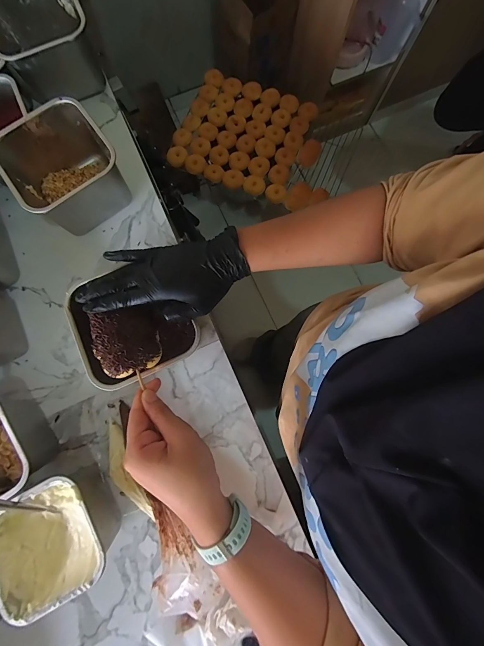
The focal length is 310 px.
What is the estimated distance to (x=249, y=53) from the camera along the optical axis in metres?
1.11

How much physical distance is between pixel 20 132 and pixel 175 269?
1.058ft

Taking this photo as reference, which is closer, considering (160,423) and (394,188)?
(160,423)

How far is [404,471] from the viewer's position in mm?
175

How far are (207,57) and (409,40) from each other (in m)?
0.76

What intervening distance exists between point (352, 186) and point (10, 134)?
4.453ft

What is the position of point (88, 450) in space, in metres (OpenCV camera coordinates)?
(-0.219, 0.177, 0.453)

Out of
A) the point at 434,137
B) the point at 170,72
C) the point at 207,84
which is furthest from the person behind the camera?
the point at 434,137

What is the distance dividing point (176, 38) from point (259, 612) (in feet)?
5.32

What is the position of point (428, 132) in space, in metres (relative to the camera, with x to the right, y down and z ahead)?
(0.904, -0.930, 1.485)

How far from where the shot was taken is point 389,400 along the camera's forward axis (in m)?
0.19

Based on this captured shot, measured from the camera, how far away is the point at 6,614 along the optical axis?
0.35m

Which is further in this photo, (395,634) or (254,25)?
(254,25)

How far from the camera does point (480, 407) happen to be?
0.16m

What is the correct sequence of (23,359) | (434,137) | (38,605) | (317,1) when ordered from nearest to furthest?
1. (38,605)
2. (23,359)
3. (317,1)
4. (434,137)

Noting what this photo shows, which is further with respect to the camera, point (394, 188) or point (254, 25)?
point (254, 25)

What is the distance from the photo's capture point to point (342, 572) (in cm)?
21.4

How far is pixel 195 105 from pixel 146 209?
0.83 m

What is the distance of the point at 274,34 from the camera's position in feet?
3.38

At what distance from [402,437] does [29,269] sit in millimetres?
544

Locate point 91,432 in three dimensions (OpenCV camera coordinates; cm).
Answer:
(-21.6, 15.4, 45.5)

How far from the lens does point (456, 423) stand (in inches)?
6.45

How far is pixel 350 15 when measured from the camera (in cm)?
95.3
